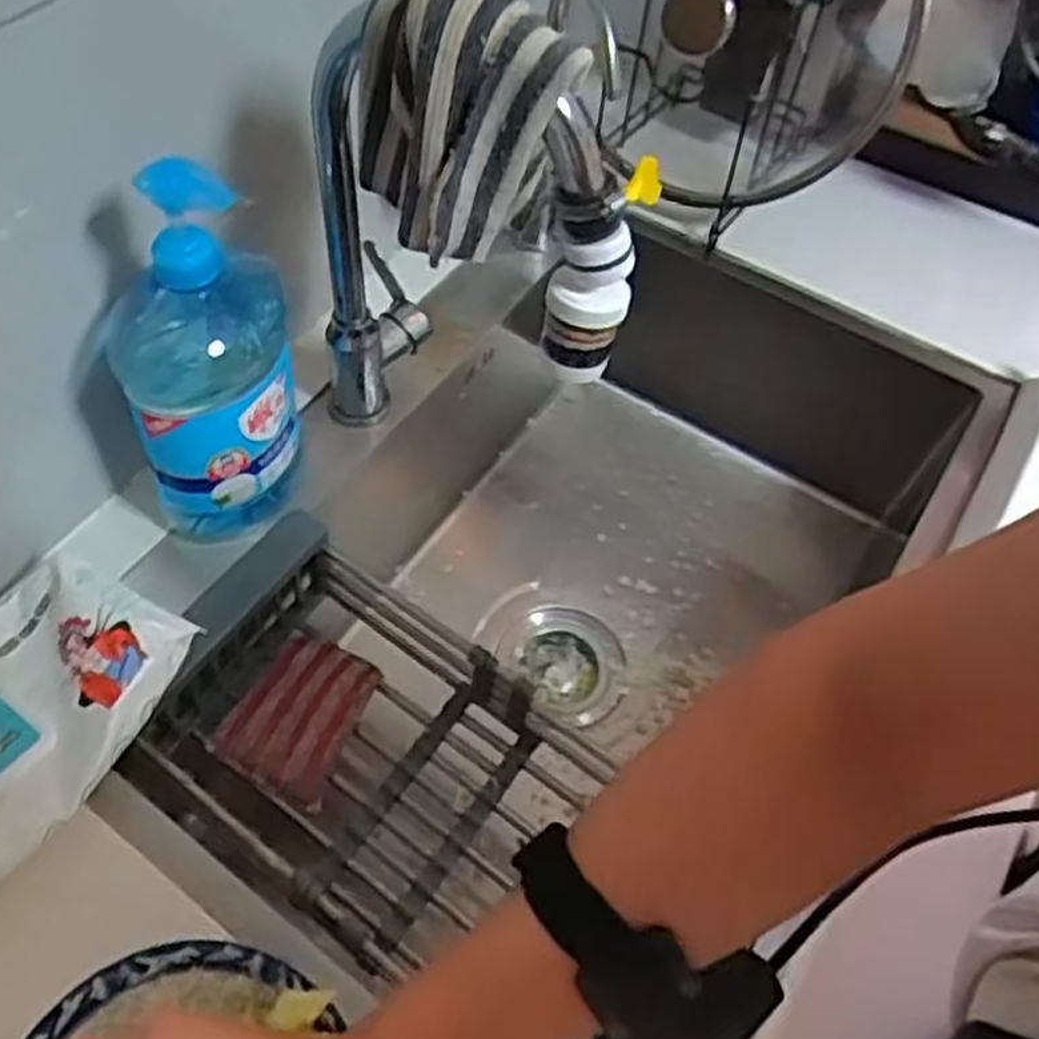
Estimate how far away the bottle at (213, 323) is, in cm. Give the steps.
Edge pixels: (173, 156), (215, 536)
Actual size ≈ 24.2 cm
Size in the image = √((215 − 173)² + (536 − 156)²) = 382 px
Focal length ≈ 980 px
Distance = focal length × actual size / size in the image = 980 × 24.2 / 382 = 62.1 cm
